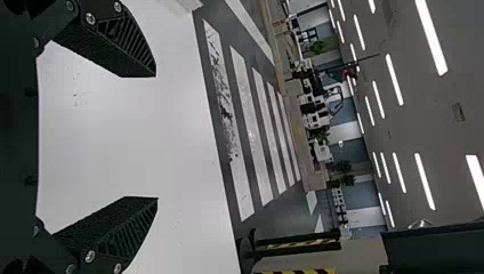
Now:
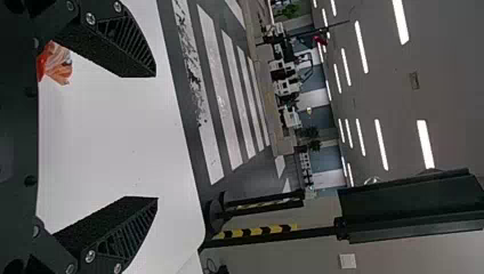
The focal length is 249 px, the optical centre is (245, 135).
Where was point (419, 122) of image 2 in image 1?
[469, 157]
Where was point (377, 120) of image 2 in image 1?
[417, 154]
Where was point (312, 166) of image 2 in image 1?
[345, 202]
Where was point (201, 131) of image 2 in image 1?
[232, 166]
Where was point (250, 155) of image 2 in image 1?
[281, 191]
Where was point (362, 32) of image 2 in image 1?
[394, 64]
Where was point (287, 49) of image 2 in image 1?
[315, 83]
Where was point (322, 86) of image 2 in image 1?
[353, 118]
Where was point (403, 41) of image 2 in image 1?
[441, 72]
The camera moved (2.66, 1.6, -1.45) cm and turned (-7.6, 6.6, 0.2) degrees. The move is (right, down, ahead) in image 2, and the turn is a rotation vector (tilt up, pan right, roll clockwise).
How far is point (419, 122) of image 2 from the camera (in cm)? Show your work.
Same point in image 1: (469, 157)
Lens distortion: small
With the camera's turn undone = (469, 157) rotated by (7.6, -6.6, -0.2) degrees = (421, 123)
Disparity in x = 421 − 419 = 2 px, too small to triangulate
Depth by eye ≈ 366.9 cm
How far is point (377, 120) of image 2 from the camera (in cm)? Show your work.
Same point in image 1: (417, 154)
Lens distortion: small
With the camera's turn undone = (417, 154) rotated by (7.6, -6.6, -0.2) degrees = (377, 120)
Disparity in x = 377 − 377 = 0 px, too small to triangulate
Depth by eye ≈ 597.7 cm
